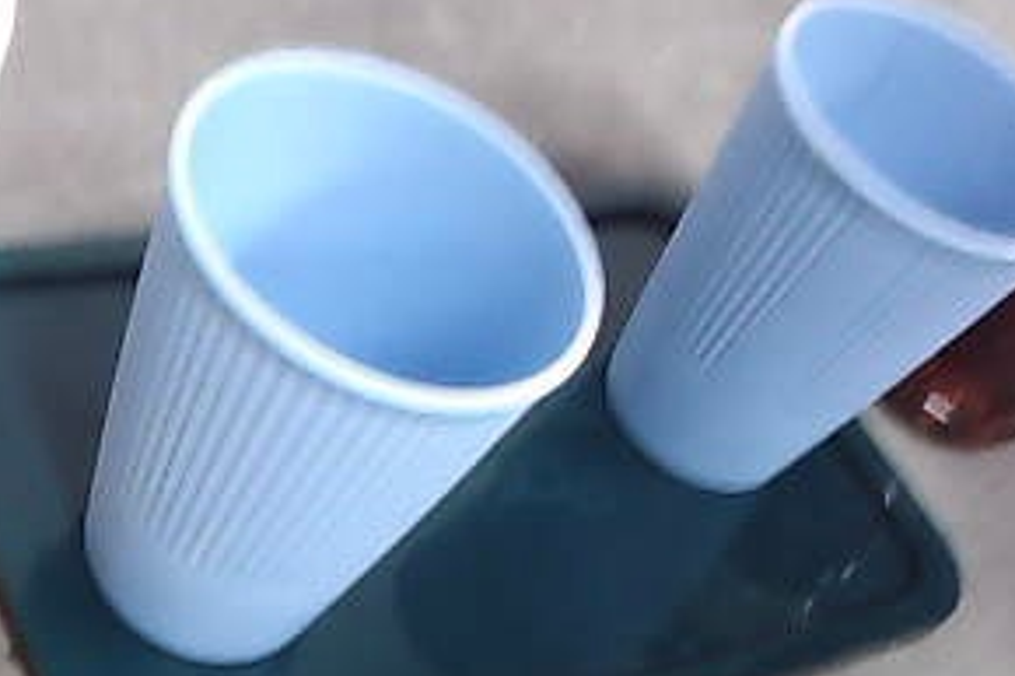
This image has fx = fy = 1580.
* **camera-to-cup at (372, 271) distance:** 33.2 cm.
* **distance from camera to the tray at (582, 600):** 39.9 cm.
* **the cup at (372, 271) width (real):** 7.4 cm.
